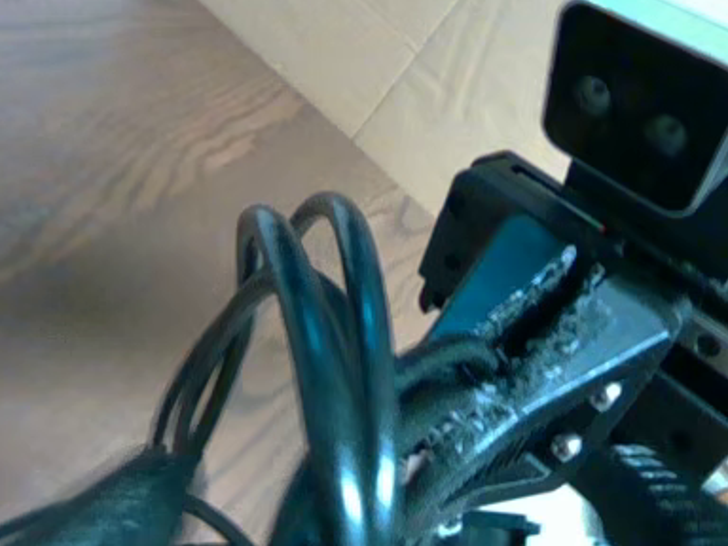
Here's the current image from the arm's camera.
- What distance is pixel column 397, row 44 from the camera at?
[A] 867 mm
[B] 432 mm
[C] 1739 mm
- A
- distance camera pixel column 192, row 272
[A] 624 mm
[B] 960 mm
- A
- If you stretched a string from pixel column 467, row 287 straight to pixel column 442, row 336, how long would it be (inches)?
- 0.7 in
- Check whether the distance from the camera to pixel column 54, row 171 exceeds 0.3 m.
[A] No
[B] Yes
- B
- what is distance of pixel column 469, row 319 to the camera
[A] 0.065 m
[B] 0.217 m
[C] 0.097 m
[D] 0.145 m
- D
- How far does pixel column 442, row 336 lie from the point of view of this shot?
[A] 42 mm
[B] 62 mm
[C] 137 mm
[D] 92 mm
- C
